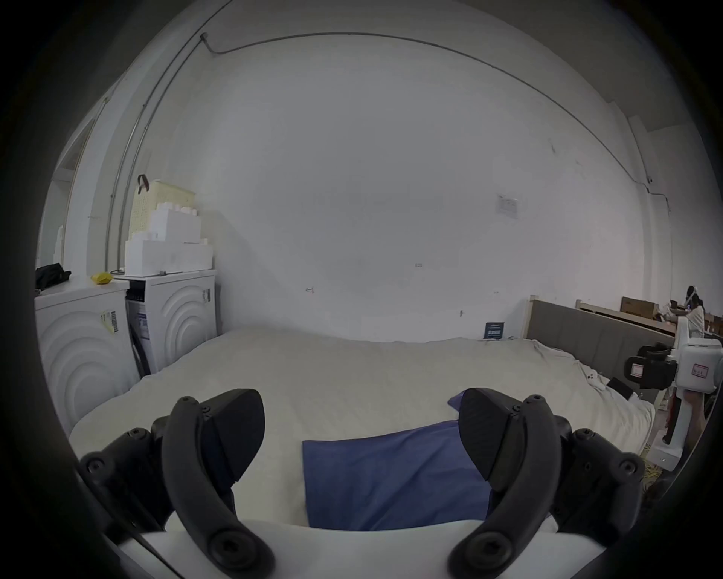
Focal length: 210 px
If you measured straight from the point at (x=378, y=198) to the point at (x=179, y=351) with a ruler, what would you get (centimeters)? 137 cm
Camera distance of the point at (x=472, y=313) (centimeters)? 131 cm
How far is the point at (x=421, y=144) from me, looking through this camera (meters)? 1.14 m
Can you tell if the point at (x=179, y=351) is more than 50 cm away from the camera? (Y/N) Y
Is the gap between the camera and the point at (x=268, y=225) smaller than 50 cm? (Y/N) N
